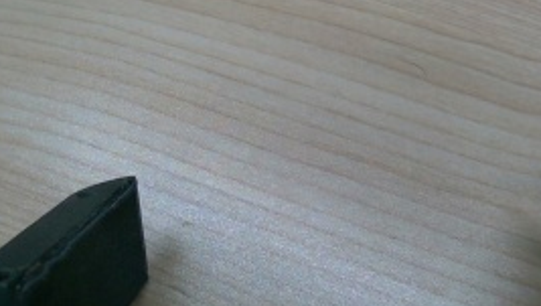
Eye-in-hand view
Q1. How far is the point at 394,144 from where the picture was taken (mm)?
A1. 109 mm.

Q2. Say how far the point at 73,242 is from the point at 278,1. (in mm)
A2. 97 mm.

Q3. Give me the direct distance from the point at 163,171 to the point at 207,300. (in mm)
A3. 34 mm.

